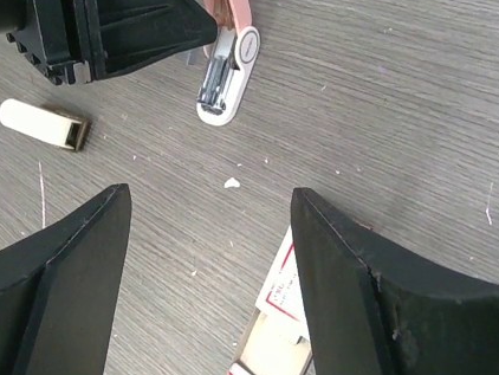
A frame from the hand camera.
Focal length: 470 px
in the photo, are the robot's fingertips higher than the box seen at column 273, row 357 yes
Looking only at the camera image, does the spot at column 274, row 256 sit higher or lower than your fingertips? lower
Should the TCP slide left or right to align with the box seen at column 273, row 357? right
